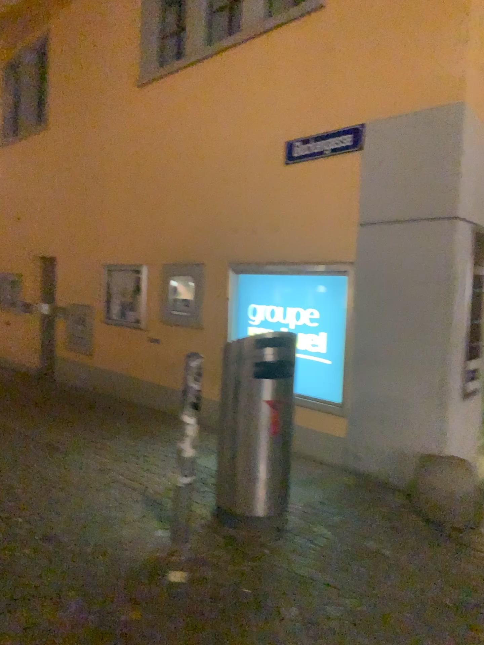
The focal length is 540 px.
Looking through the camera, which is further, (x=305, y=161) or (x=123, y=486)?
(x=305, y=161)

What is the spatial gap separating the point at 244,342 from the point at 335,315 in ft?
5.11

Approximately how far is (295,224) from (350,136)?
0.90 meters

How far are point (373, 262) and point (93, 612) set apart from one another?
311 cm

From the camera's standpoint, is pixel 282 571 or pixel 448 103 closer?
pixel 282 571

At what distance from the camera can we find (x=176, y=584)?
277 cm

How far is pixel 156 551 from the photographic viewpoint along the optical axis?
10.2ft

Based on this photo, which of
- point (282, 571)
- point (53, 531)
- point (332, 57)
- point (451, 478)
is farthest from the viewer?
point (332, 57)

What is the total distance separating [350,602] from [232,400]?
1.34m

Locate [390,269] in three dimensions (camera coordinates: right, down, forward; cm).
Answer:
(117, -36, 422)

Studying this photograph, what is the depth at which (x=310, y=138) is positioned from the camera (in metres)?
4.77

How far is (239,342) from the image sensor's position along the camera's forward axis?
345 centimetres

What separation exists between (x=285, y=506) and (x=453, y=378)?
1.52 m

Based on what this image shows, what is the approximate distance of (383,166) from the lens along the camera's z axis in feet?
14.0

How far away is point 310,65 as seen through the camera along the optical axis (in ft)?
15.6

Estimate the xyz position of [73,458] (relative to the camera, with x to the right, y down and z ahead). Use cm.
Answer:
(-148, 126, 474)

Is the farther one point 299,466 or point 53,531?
point 299,466

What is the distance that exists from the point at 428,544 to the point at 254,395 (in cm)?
142

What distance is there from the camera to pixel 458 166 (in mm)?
3818

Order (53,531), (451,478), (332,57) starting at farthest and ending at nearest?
(332,57) → (451,478) → (53,531)

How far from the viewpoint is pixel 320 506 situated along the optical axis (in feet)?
12.5

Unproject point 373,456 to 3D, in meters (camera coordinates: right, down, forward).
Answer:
(1.06, 1.13, 4.34)

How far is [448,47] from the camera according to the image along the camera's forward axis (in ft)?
12.7
